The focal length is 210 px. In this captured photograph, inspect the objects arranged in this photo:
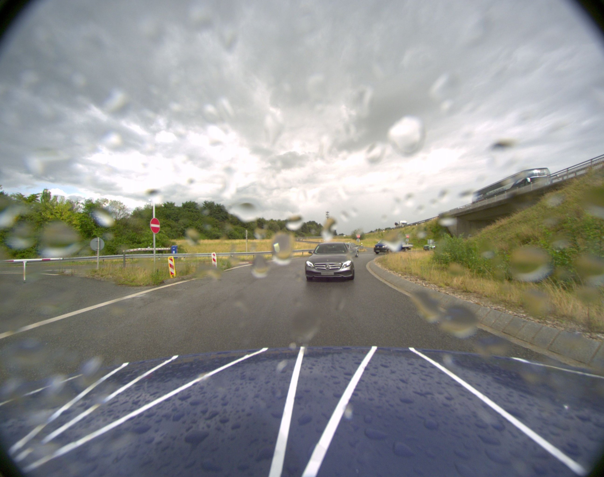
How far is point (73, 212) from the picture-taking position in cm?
2573

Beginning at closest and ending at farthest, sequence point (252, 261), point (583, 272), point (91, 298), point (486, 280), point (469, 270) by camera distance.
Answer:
point (583, 272), point (91, 298), point (486, 280), point (469, 270), point (252, 261)

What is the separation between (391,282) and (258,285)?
4.95m

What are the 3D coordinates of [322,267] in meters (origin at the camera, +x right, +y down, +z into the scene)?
(0.70, 0.98, 7.86)

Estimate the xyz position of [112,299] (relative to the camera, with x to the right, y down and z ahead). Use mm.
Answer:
(-5959, 1830, 6629)

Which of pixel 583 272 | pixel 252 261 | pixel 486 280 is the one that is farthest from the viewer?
pixel 252 261

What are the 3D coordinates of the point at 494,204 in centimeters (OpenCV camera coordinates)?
(2619, -498, 2898)

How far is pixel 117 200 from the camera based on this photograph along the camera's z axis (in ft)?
101

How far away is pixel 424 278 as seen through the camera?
745 cm

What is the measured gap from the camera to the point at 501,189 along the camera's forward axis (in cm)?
3157

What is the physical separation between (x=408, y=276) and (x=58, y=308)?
35.6ft

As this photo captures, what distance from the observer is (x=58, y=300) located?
21.2 feet

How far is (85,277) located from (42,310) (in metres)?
6.86

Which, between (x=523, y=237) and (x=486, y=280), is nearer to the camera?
(x=486, y=280)

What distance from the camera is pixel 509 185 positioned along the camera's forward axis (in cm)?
2983

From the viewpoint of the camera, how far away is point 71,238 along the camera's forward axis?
25.2 meters

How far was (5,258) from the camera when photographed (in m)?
22.1

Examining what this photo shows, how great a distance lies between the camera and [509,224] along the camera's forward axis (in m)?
15.1

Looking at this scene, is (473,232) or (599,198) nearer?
(599,198)

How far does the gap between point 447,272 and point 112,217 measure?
3882 centimetres

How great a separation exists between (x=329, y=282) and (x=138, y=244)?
3275cm

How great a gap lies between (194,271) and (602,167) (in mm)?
25367
